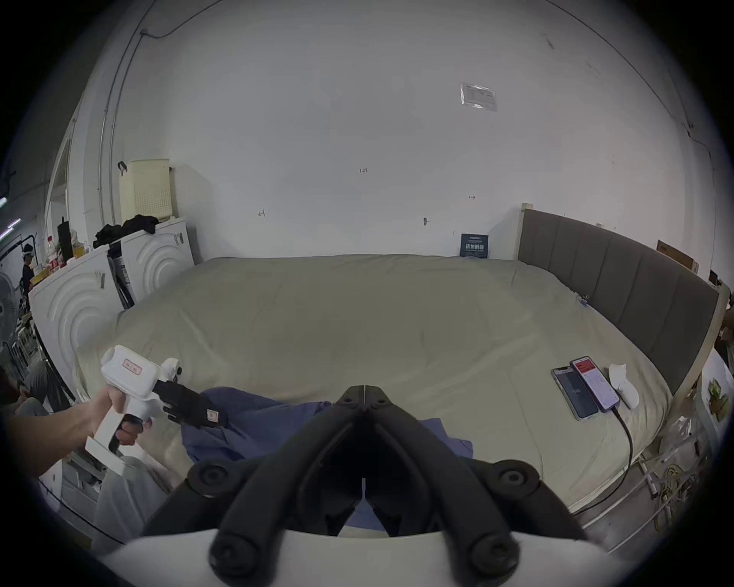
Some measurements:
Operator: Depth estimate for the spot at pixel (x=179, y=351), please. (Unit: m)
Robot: 0.429 metres
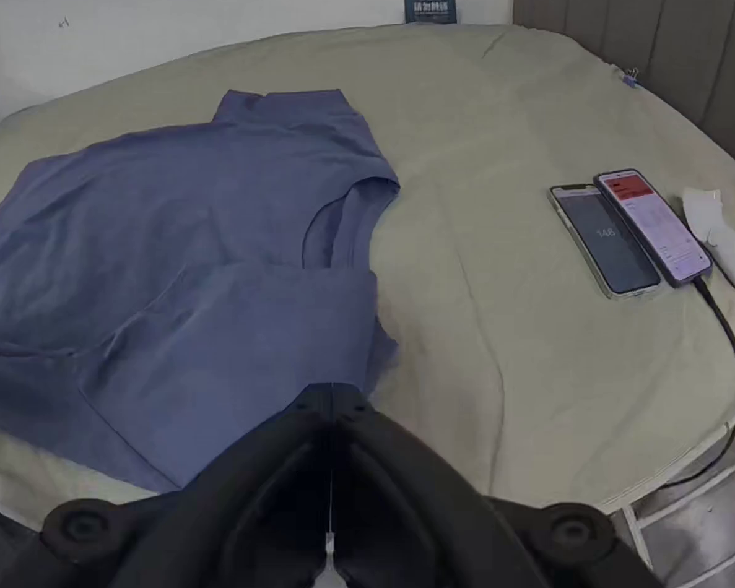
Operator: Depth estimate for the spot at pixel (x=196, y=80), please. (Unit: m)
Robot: 0.619 metres
